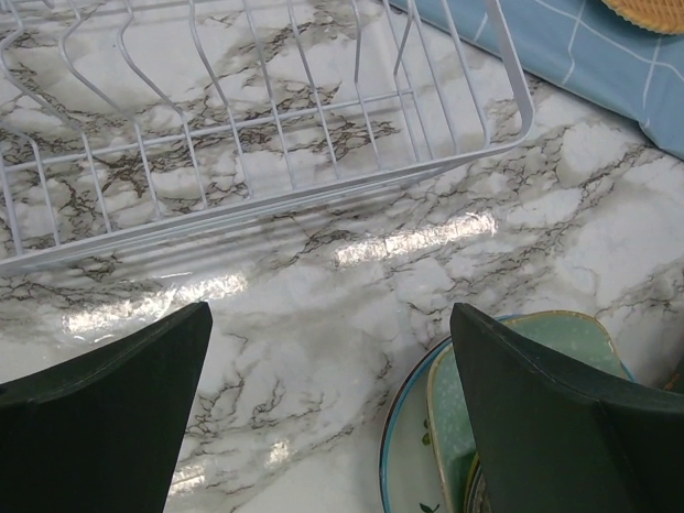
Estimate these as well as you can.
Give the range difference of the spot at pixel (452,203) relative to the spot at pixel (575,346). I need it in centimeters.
6.0 centimeters

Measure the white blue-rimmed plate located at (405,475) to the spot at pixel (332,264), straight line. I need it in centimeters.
15.0 centimeters

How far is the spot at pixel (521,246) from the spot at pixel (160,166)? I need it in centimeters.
27.7 centimeters

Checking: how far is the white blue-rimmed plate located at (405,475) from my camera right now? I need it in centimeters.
28.2 centimeters

